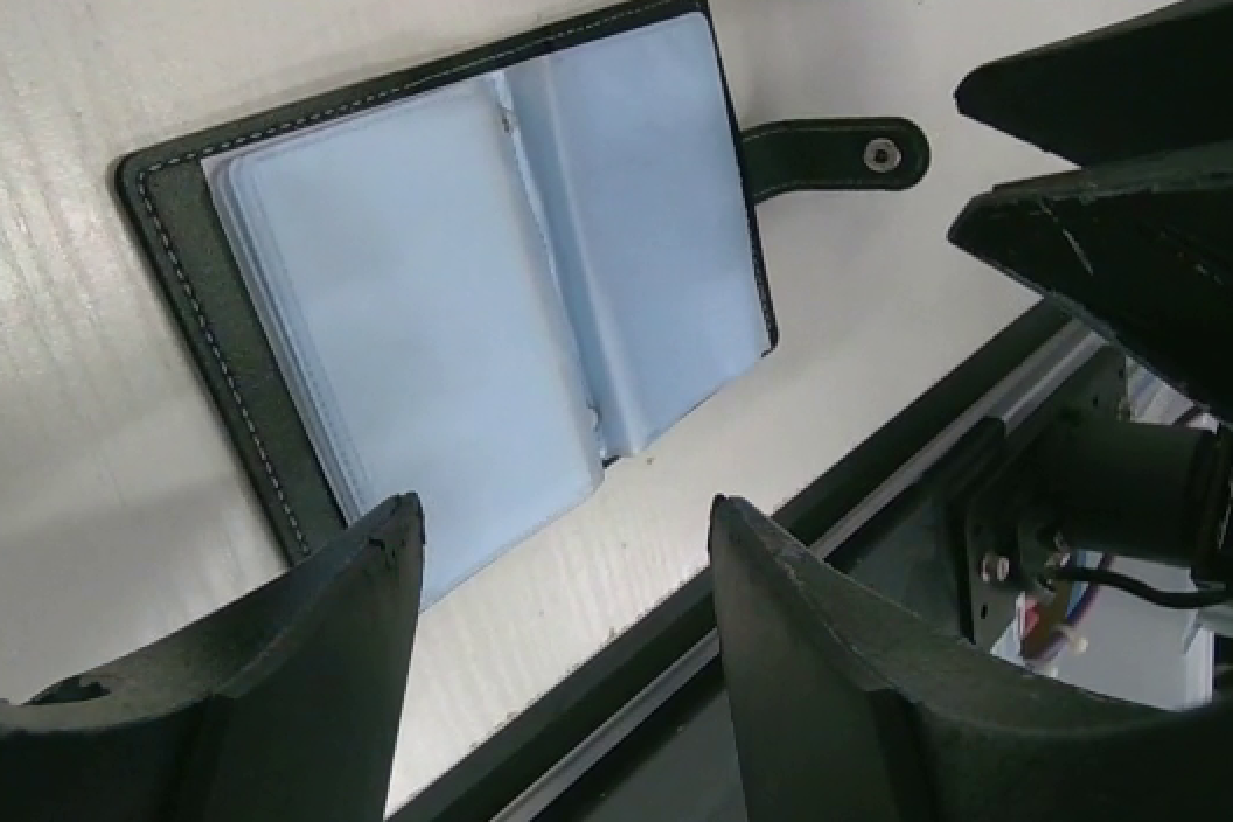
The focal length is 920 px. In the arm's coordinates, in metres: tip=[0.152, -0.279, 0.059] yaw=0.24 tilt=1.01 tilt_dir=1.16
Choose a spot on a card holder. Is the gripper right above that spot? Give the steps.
Card holder: at (456, 279)
Going straight down, the gripper lands at: (414, 473)
Offset right in the image ≈ 0.012 m
Offset up in the image ≈ 0.038 m
Image right, in the arm's axes = (cos(yaw), sin(yaw)) = (cos(0.24), sin(0.24)) = (0.971, 0.238)
Image up, in the arm's axes = (-sin(yaw), cos(yaw)) = (-0.238, 0.971)
Move = offset right * image right + offset up * image up = 0.012 * (0.971, 0.238) + 0.038 * (-0.238, 0.971) = (0.003, 0.040) m
Target = tip + move = (0.152, -0.279) + (0.003, 0.040) = (0.155, -0.239) m
Length of the move = sqrt(0.003^2 + 0.040^2) = 0.040 m
Lined up (within 0.02 m)? 0.040 >= 0.02, so no
